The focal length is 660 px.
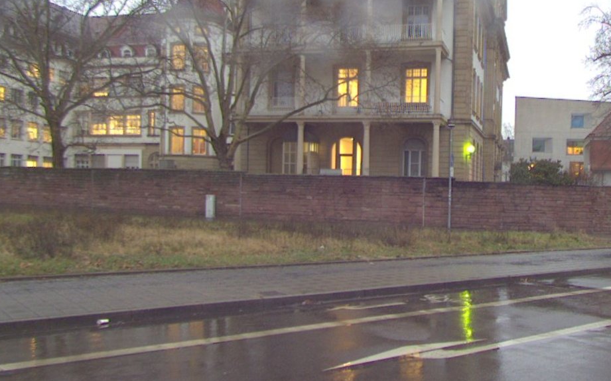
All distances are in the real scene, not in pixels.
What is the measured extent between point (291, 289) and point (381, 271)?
3023mm

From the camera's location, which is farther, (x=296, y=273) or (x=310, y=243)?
(x=310, y=243)

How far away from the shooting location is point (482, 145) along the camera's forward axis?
51.2 m

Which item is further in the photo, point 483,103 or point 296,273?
point 483,103

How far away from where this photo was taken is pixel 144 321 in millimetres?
8591

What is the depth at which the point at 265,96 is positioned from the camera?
46949 millimetres

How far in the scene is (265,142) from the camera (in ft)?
154

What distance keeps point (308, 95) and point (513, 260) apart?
93.9ft

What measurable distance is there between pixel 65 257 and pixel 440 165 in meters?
30.3

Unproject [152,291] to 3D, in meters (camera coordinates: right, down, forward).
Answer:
(-2.22, 1.44, 9.87)

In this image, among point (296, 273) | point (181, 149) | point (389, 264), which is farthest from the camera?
point (181, 149)

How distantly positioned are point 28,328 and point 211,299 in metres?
2.45

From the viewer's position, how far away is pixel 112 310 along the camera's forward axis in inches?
336

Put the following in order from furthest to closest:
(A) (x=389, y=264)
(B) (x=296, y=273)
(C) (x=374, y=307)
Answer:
(A) (x=389, y=264), (B) (x=296, y=273), (C) (x=374, y=307)

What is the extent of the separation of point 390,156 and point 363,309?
34.7 metres

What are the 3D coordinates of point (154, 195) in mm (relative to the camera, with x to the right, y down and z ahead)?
(-7828, 281, 35259)

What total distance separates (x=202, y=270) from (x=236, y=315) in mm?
3450

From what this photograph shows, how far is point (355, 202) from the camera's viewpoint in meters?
31.2

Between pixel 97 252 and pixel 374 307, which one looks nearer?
pixel 374 307

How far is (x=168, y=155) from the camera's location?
233 ft

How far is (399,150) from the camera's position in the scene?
4356 cm

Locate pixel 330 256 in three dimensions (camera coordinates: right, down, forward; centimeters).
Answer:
(56, 139, 1442)

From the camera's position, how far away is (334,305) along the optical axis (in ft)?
32.4
